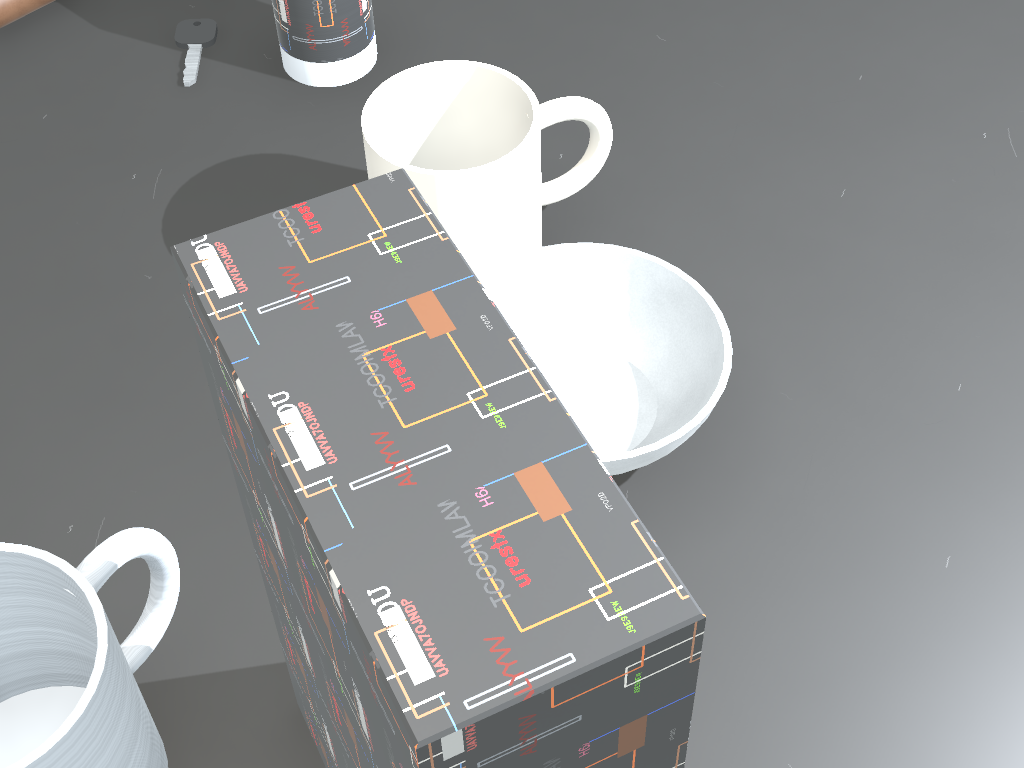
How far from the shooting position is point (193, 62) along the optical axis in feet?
2.46

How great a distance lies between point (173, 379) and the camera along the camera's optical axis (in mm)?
614

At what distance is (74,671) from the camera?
1.668 feet

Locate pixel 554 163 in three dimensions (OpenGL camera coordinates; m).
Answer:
(0.020, 0.105, -0.697)

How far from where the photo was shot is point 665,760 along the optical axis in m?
0.32

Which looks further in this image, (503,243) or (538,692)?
(503,243)

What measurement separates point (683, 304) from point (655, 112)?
0.529 ft

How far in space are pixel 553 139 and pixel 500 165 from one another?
0.13m

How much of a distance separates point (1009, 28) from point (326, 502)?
58.5 centimetres

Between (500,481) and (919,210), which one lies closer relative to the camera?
(500,481)

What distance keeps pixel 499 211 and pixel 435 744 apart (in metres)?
0.36

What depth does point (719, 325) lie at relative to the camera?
22.55 inches

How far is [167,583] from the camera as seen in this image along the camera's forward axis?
499 millimetres

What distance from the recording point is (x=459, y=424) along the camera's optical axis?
307 millimetres

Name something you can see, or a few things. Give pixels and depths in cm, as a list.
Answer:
- mug (65, 656): 50.1 cm

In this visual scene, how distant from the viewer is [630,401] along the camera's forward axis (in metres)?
0.60

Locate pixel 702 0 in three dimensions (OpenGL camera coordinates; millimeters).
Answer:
(101, 203, -778)

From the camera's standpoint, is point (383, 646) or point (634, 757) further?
point (634, 757)
